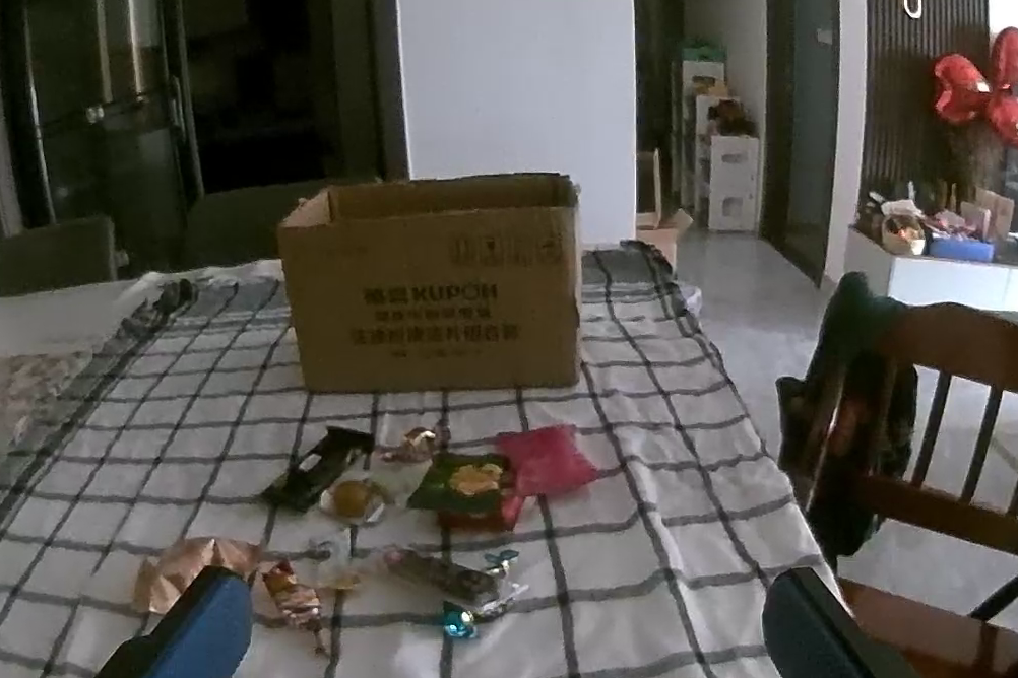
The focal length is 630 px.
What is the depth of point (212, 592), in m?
0.091
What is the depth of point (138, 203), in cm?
172.4
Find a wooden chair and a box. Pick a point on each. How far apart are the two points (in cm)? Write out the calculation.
Wooden chair: pixel (991, 520), depth ≈ 46.5 cm
Box: pixel (434, 295), depth ≈ 47.0 cm
Difference in the image plane ≈ 55.9 cm
Depth difference = 47.0 - 46.5 = 0.5 cm
Straight-line distance = √(difference in the image plane² + depth difference²) = √(55.9² + 0.5²) = 55.9 cm
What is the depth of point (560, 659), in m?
0.279
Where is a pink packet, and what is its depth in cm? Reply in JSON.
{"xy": [546, 460], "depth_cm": 39.6}
